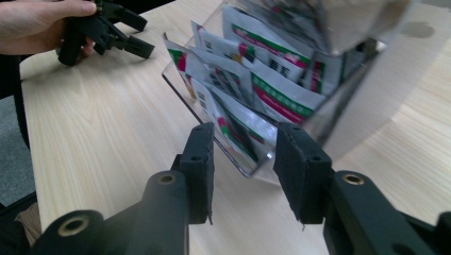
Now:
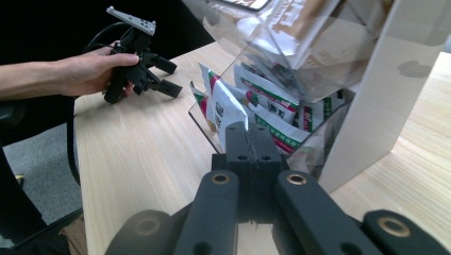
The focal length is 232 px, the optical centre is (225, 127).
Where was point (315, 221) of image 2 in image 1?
on the gripper
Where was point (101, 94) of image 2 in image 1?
[55, 54]
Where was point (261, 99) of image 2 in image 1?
[258, 52]
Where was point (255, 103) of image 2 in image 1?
[251, 58]
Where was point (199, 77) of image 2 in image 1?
[174, 34]
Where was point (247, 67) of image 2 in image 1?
[239, 10]
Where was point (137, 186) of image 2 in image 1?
[104, 163]
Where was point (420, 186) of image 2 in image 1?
[422, 156]
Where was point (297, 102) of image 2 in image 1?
[308, 55]
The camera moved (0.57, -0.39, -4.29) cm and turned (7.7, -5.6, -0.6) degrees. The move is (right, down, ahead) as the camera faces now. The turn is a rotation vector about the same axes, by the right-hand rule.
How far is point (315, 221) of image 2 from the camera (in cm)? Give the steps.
Match in image 1: it moves with the camera, so can't triangulate
Depth ≈ 5.3 cm
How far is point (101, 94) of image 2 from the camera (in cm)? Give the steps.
Match in image 1: (55, 54)
Lens distortion: small
Without the rotation = (55, 54) rotated by (-7.7, 5.6, 0.6) degrees = (93, 89)
Shift in x = 93 - 101 = -8 px, too small to triangulate
Depth ≈ 48.5 cm
